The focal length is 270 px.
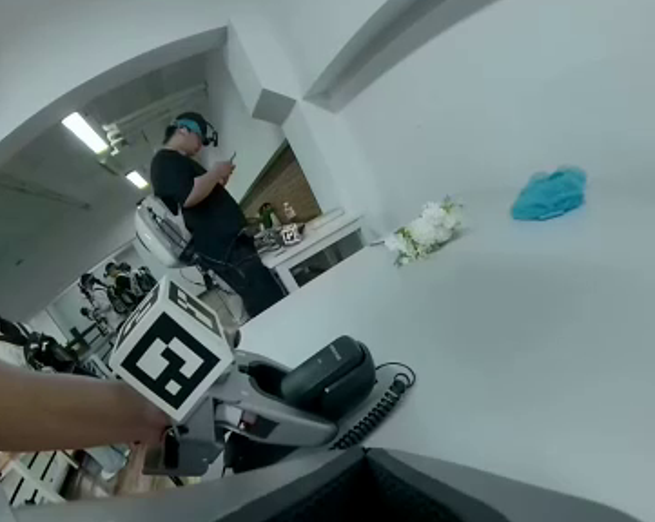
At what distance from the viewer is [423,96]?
101.9 centimetres

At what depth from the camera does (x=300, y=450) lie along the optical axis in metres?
0.228

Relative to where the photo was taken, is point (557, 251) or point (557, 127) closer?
point (557, 251)

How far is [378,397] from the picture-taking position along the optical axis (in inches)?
10.10

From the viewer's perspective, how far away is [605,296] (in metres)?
0.208

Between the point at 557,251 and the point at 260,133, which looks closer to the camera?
the point at 557,251

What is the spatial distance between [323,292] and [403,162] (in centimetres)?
92.9

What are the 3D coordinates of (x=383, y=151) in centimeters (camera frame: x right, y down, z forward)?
(27.2, -56.4, 137.4)

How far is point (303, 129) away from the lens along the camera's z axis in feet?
5.268

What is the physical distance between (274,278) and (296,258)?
21.4 centimetres

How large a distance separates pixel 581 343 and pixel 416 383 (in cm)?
16.7

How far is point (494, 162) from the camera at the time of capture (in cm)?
86.6

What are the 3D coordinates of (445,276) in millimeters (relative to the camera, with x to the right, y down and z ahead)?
(194, 21, 429)

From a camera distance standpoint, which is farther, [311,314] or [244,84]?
[244,84]

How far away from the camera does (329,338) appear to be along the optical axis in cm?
42.4

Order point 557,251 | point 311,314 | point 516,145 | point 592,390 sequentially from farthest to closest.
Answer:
point 516,145 → point 311,314 → point 557,251 → point 592,390

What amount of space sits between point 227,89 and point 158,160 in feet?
5.886

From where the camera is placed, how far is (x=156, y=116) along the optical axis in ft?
10.087

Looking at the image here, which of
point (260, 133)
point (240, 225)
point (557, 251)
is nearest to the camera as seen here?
point (557, 251)

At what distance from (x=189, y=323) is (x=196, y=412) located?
65 millimetres

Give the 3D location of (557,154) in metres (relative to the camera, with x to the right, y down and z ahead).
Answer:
(0.669, -0.356, 0.657)

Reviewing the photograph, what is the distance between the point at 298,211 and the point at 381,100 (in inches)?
69.79

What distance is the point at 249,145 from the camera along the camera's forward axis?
9.364 feet
